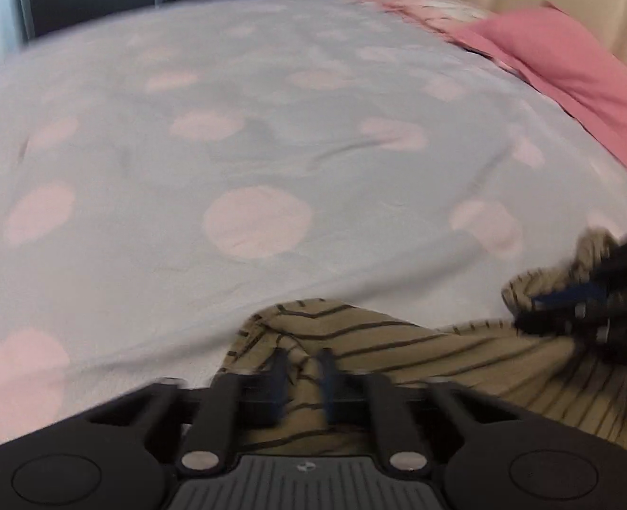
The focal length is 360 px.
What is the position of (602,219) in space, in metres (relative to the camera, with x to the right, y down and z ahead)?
(0.367, -0.051, 0.340)

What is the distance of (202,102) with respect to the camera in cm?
38.8

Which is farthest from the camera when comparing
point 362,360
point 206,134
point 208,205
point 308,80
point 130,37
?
point 130,37

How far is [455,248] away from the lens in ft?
0.835

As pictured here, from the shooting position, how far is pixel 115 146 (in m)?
0.307

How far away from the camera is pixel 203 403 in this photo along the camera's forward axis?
0.080 metres

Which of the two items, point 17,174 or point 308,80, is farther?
point 308,80

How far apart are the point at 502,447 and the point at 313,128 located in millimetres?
351

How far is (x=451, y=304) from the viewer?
0.217 m

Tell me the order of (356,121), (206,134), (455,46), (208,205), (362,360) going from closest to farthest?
1. (362,360)
2. (208,205)
3. (206,134)
4. (356,121)
5. (455,46)

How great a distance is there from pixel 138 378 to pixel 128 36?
89.1 centimetres

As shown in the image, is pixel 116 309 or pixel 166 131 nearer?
pixel 116 309

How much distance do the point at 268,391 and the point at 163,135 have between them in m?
0.312

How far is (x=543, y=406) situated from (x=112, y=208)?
306mm

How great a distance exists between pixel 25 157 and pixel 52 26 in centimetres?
183.6

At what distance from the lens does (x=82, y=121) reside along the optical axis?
0.344m

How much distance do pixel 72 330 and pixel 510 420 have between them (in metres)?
0.210

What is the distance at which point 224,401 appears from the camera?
0.263ft

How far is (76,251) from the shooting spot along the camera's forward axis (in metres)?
0.208

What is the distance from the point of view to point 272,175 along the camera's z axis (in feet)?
0.951

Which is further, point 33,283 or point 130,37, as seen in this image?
point 130,37

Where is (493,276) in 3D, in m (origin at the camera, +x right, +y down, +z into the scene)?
(0.133, 0.015, 0.239)

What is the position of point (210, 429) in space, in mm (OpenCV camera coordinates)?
(-22, 37, 67)
